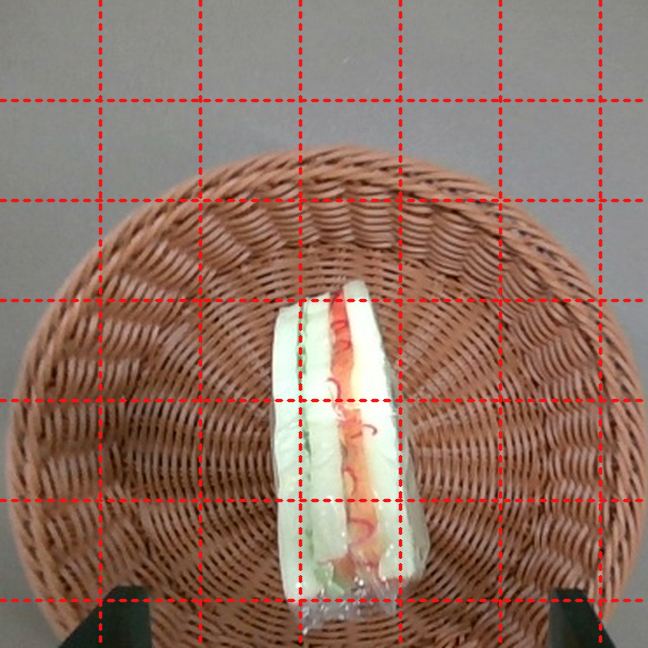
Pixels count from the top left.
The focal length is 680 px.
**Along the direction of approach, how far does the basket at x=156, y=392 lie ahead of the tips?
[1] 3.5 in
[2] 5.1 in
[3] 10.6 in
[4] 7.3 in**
4

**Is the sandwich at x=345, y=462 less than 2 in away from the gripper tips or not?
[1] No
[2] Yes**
1

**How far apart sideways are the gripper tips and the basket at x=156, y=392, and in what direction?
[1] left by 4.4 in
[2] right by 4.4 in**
1

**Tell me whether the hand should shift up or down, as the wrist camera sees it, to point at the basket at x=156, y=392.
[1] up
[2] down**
1

